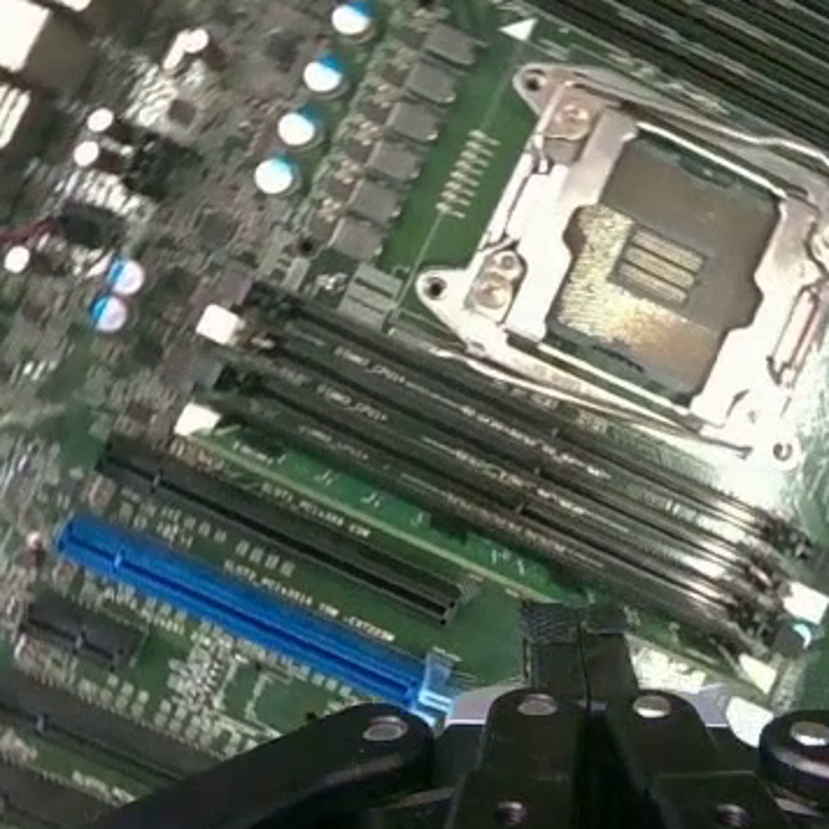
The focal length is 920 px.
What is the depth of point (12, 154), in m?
0.208
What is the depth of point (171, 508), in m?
0.220
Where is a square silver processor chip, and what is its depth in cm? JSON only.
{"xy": [653, 275], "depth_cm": 22.5}
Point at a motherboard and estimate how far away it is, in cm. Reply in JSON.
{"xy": [569, 241], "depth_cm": 22.2}
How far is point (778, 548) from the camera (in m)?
0.219
